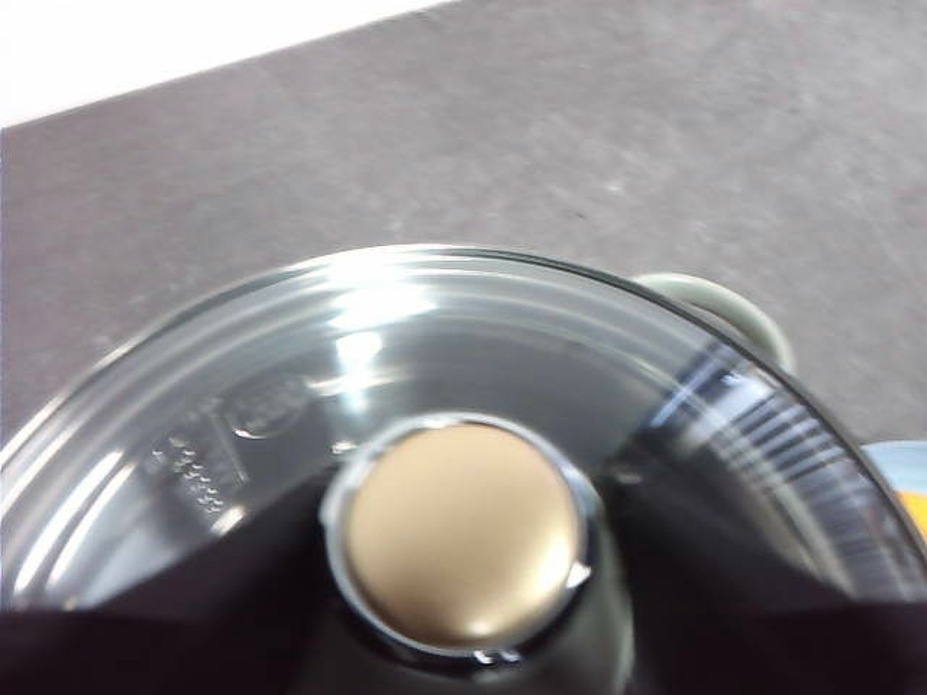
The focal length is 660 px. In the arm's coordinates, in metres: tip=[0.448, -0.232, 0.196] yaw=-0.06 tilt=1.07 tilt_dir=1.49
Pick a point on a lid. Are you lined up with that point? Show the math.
Lid: at (275, 387)
Going straight down, the gripper lands at: (473, 481)
Gap right in the image ≈ -0.062 m
Gap up in the image ≈ 0.063 m
Image right, in the arm's axes = (cos(yaw), sin(yaw)) = (cos(-0.06), sin(-0.06)) = (0.998, -0.060)
Image up, in the arm's axes = (-sin(yaw), cos(yaw)) = (0.060, 0.998)
Move = gap right × image right + gap up × image up = -0.062 × (0.998, -0.060) + 0.063 × (0.060, 0.998) = (-0.058, 0.067) m
Target = tip + move = (0.448, -0.232) + (-0.058, 0.067) = (0.390, -0.165) m
Distance to move = √((-0.058)² + 0.067²) = 0.089 m
Lined up (within 0.02 m)? 0.089 ≥ 0.02, so no
